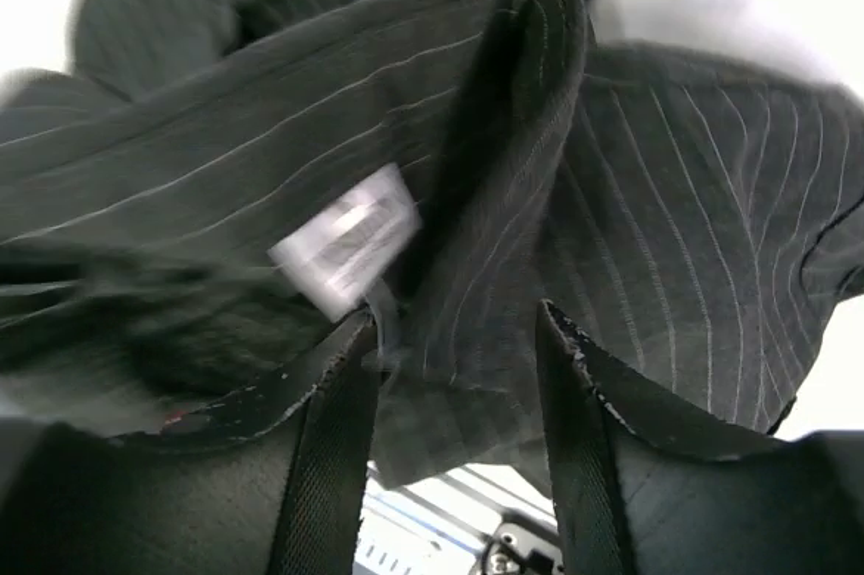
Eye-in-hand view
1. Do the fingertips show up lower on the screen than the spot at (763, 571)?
No.
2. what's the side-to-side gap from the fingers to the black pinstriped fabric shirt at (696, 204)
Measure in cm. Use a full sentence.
Relative to the jaws, the side-to-side position of the black pinstriped fabric shirt at (696, 204) is 7.7 cm right.
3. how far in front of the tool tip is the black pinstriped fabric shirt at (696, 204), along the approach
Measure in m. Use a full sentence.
Ignoring sideways offset, the black pinstriped fabric shirt at (696, 204) is ahead of the fingertips along the gripper's axis by 0.047 m.
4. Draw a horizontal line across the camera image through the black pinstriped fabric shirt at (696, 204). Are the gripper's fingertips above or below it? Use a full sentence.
The gripper's fingertips appear below the black pinstriped fabric shirt at (696, 204) in the camera image.
